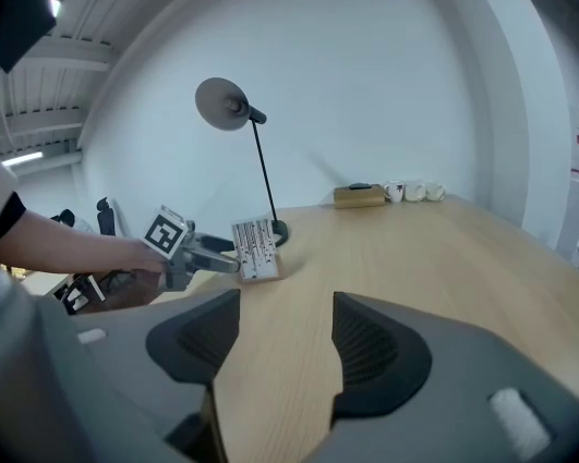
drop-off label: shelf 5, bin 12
Estimate the camera's range to the spot at pixel (171, 271). Report lengths in metres. A rough figure will do. Leave out the unit.
0.25
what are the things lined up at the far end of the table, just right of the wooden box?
white mugs
What's farther from the viewpoint: the spot at pixel (435, 255) or the spot at pixel (384, 110)?
spot at pixel (384, 110)
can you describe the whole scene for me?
a gripper's dark jaws are in the foreground over a light wood table against a white wall. on the left, a person's arm reaches in with another gripper device that has a black and white marker on it, next to a patterned white box-like item. a desk lamp stands behind it, and some white mugs and a small wooden box sit at the back.
Which of these is closer to the viewer: the spot at pixel (204, 135) or the wooden box at (361, 194)?
wooden box at (361, 194)
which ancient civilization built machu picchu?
the inca
I need to know: is the point at (254, 251) nearer the camera than the spot at pixel (303, 151) is?
yes
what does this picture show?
a wide view from a gripper of a wooden table with a lamp, mugs and a small box, while someone's arm works another gripper on the left.
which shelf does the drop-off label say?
shelf 5
